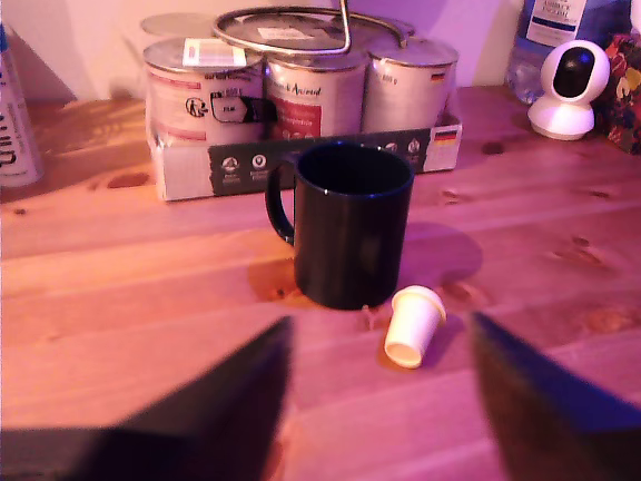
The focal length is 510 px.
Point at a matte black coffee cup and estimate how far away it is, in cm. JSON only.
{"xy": [354, 218], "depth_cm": 31.8}
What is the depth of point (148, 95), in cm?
43.4
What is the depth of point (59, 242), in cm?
39.6
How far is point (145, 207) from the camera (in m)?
0.446
